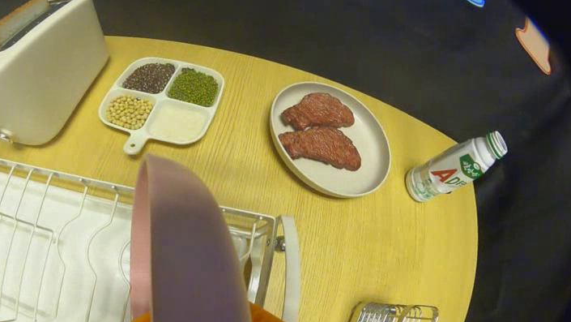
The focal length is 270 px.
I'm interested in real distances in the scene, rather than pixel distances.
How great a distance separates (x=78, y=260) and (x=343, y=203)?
1.089ft

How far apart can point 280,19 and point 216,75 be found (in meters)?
0.181

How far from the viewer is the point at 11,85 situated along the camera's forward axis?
14.8 centimetres

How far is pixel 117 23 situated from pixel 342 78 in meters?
0.461

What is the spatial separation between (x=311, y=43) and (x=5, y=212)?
571 millimetres

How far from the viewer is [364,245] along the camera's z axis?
32.9cm

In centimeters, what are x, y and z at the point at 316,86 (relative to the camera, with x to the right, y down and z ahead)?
(5.5, -13.7, 41.4)

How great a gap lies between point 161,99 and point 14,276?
320 millimetres

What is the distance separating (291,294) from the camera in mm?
149

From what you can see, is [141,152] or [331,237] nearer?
[141,152]

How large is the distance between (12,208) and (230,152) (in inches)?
11.40

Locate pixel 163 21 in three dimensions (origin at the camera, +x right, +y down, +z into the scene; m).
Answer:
(-0.197, -0.310, 0.395)

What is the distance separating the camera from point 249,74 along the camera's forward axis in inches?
16.49

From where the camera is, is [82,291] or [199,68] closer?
[82,291]

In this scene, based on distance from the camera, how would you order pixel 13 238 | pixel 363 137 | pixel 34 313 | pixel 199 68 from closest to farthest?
pixel 34 313 < pixel 13 238 < pixel 199 68 < pixel 363 137

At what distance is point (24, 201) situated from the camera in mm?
190

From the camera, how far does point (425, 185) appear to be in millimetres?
375

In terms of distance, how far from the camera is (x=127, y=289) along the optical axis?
197 mm

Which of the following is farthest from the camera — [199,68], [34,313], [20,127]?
[199,68]

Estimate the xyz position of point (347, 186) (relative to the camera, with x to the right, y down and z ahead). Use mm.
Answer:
(85, 36, 354)

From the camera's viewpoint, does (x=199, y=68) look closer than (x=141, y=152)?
No

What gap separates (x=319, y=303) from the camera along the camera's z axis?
10.65 inches

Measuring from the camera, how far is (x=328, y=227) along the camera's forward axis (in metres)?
0.323
